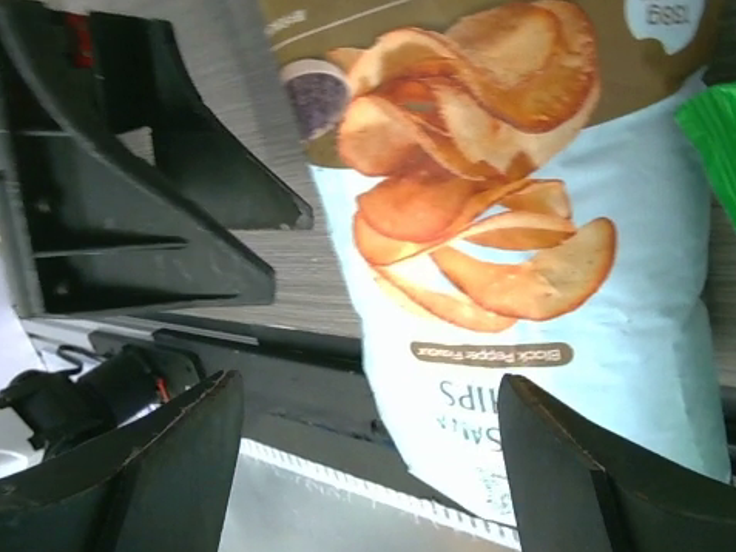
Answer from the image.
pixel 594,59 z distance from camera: 6.8 inches
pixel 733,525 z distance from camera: 1.9 inches
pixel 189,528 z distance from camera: 4.2 inches
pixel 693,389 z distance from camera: 8.1 inches
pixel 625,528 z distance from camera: 2.7 inches
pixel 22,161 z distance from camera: 7.5 inches
